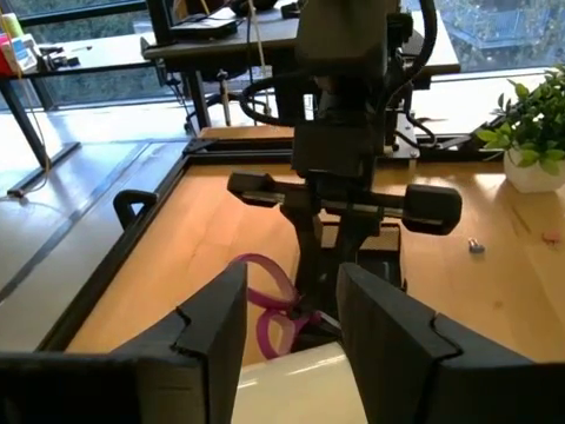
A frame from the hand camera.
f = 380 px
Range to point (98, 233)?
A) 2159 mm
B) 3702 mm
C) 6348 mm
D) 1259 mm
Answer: A)
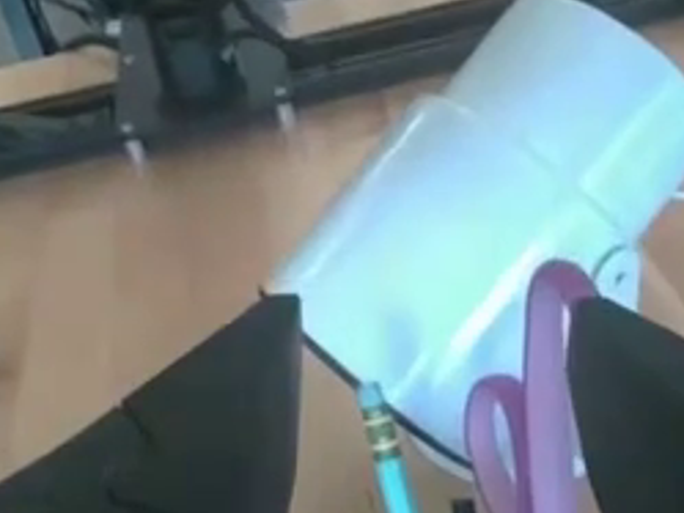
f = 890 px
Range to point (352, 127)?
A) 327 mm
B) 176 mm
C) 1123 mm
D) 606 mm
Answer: D)
